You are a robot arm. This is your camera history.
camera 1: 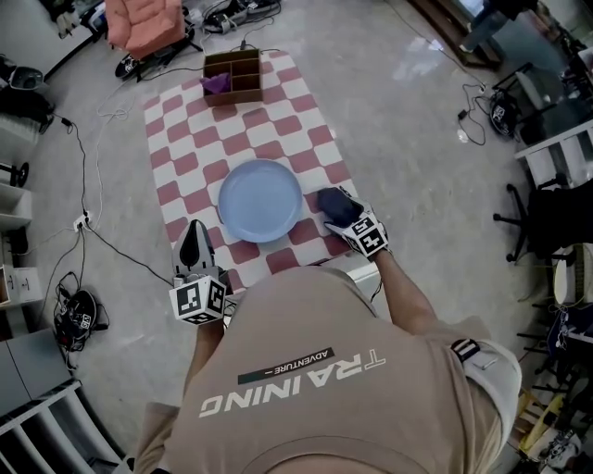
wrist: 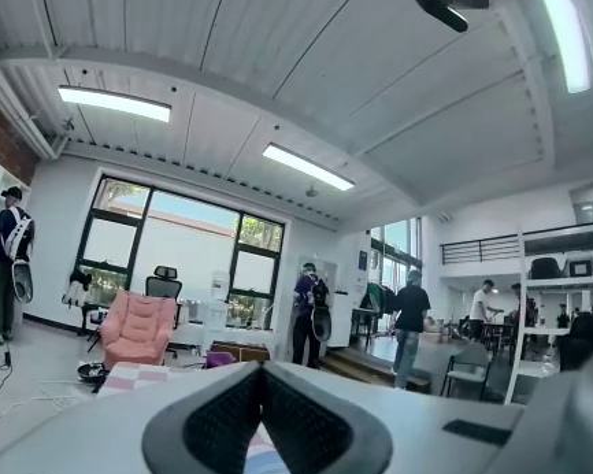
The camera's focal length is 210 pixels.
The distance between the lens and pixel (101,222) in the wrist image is 2.46m.
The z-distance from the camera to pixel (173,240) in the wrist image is 3.10m.
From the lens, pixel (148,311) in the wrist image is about 1.70m away.
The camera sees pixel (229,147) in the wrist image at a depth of 2.59m.
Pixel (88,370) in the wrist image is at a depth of 1.01m.
